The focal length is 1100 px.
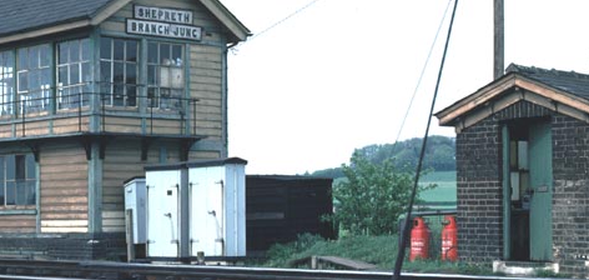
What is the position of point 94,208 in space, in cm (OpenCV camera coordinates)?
(-461, 156, 2515)

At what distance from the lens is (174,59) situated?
2676 cm

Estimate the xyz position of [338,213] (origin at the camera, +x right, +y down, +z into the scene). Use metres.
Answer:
(1.06, 1.75, 26.36)

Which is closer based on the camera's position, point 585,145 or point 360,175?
point 585,145

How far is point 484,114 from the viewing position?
18610 mm

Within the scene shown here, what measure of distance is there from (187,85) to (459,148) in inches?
383

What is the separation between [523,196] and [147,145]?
1058cm

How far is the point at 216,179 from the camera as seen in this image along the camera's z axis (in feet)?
72.7

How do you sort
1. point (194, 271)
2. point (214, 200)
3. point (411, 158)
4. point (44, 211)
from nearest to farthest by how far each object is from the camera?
1. point (194, 271)
2. point (214, 200)
3. point (44, 211)
4. point (411, 158)

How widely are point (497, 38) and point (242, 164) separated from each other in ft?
19.9

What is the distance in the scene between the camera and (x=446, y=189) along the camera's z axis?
7249 centimetres

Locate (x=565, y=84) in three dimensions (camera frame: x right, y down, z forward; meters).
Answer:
(4.50, -0.92, 18.24)

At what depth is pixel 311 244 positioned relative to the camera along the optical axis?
24.0m

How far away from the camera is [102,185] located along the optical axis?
83.0 feet

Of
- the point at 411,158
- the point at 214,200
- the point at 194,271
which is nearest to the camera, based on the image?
the point at 194,271

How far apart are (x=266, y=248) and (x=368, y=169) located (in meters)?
3.93

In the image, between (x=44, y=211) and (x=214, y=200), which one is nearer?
(x=214, y=200)

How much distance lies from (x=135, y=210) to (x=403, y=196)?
21.5ft

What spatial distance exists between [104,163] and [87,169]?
0.40 meters

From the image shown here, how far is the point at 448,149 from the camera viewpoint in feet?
139

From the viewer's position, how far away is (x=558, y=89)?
17.3 meters

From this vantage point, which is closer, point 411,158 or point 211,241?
point 211,241

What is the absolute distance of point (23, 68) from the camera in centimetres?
2729
